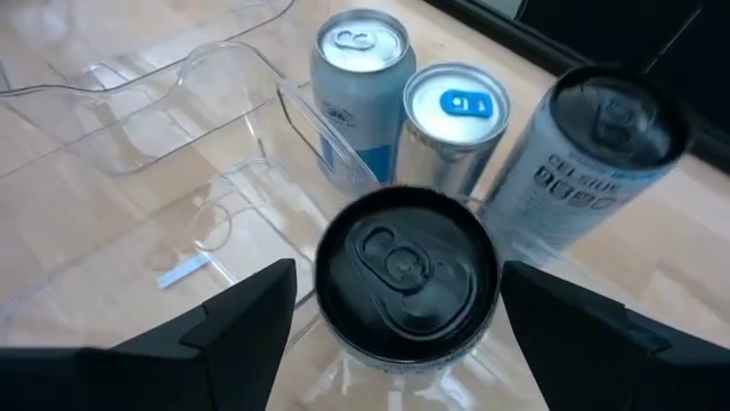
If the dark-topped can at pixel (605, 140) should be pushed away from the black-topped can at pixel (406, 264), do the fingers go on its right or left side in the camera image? left
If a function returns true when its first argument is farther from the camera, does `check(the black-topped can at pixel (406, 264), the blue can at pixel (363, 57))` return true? no
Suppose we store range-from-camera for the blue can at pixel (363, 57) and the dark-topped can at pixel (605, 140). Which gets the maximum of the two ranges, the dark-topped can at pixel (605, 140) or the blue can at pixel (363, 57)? the blue can
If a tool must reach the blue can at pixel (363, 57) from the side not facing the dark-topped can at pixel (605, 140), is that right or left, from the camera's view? left
